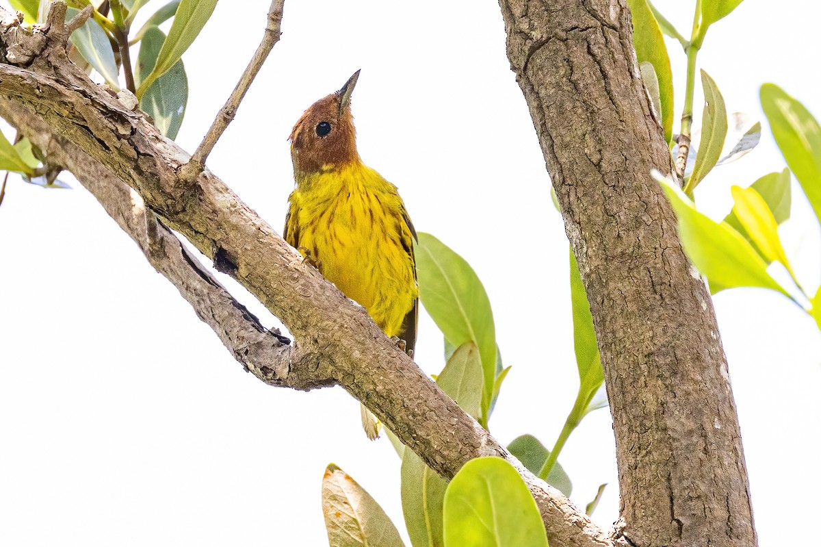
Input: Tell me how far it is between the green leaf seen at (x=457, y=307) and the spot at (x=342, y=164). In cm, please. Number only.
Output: 10.0
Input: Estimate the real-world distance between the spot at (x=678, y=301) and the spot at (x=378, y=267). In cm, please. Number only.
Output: 13.4
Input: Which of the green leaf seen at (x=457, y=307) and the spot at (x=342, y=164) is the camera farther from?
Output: spot at (x=342, y=164)
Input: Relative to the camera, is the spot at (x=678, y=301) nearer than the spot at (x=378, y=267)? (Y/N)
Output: Y
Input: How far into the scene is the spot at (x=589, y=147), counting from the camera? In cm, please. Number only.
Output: 30.8
